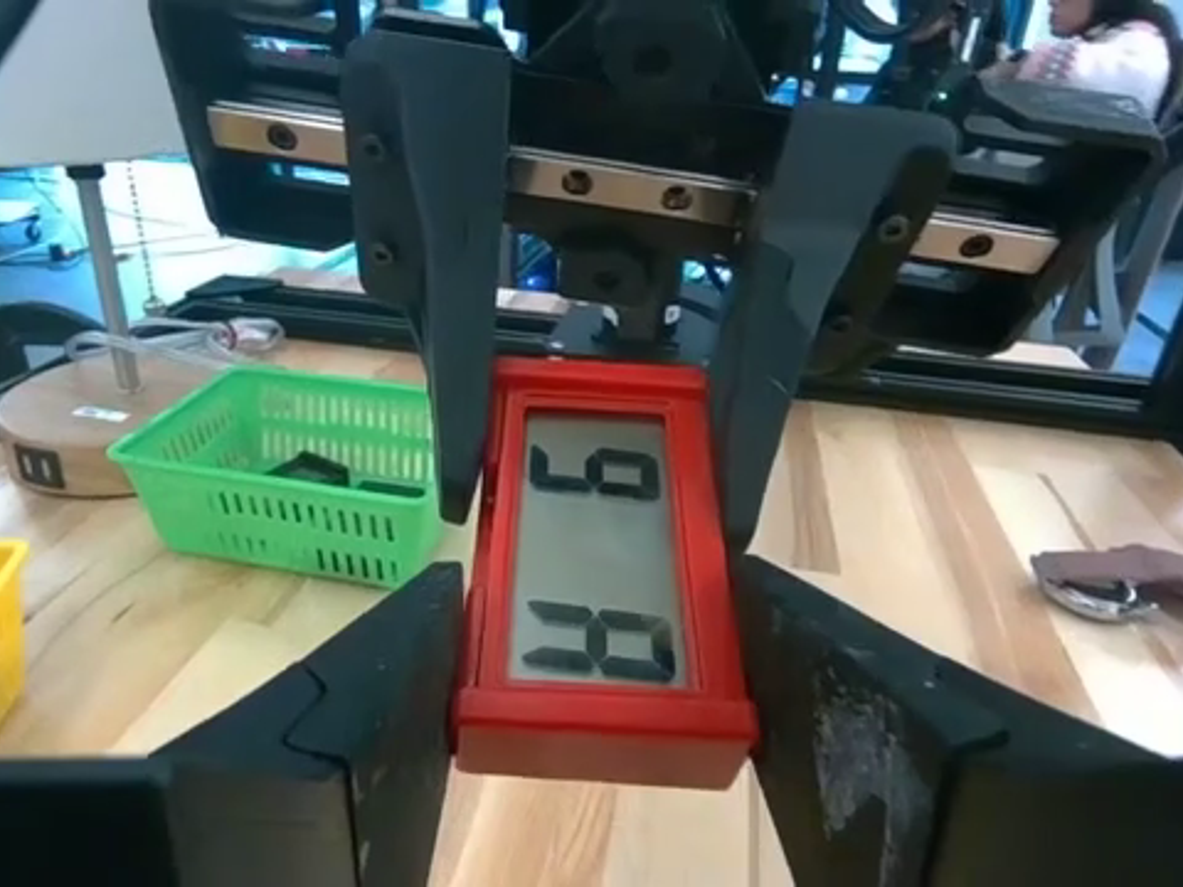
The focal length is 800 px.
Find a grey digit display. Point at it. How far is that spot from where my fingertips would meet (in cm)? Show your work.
Where the fingertips would meet: pixel (601, 590), depth: about 11.0 cm
Grey digit display: pixel (597, 587), depth: about 10.4 cm
Ahead = object depth - fingertip depth = 10.4 - 11.0 = -0.6 cm
Right of the fingertips: about -0.1 cm
Down from the fingertips: about -0.1 cm
Total distance = sqrt(ahead^2 + right^2 + down^2) = sqrt((-0.6)^2 + (-0.1)^2 + (-0.1)^2) = 0.6 cm
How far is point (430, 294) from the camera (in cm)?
12.4
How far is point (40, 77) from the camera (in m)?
0.335
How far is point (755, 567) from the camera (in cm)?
10.1
